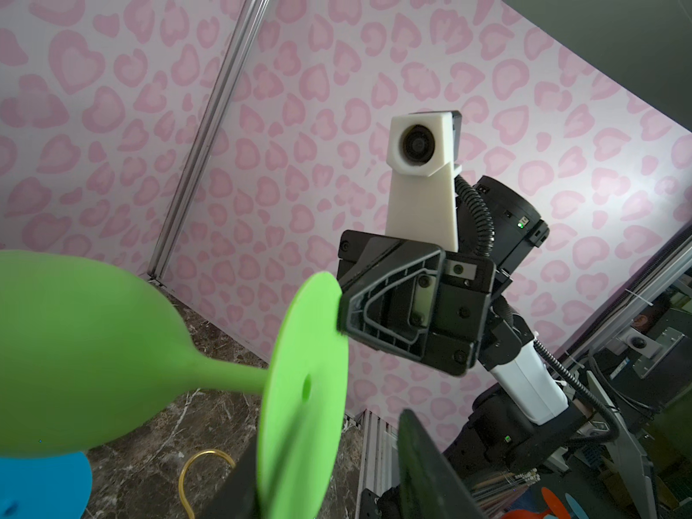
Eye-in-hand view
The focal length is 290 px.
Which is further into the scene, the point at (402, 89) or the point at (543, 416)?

The point at (402, 89)

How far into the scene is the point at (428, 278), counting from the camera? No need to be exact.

Approximately 0.17 m

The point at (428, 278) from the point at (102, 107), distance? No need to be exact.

Approximately 0.58 m

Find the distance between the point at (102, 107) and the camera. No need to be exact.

Approximately 0.46 m

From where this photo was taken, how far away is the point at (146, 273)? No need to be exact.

Approximately 0.81 m

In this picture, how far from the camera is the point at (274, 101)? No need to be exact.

Approximately 0.68 m

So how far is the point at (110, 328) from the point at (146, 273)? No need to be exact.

Approximately 0.85 m

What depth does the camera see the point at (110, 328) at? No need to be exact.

Approximately 0.10 m

